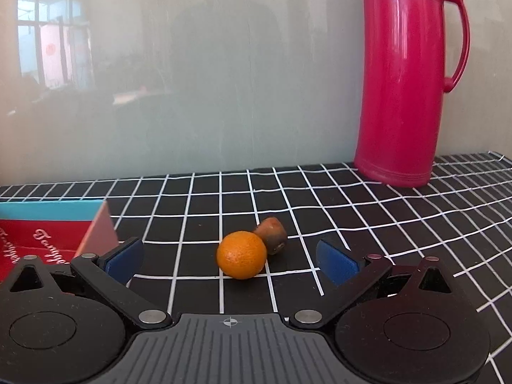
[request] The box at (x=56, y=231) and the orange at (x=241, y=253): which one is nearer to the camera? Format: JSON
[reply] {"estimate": "orange"}
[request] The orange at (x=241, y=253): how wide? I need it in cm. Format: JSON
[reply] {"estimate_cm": 3.8}
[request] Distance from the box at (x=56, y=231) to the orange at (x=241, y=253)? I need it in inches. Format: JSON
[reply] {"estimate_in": 7.2}
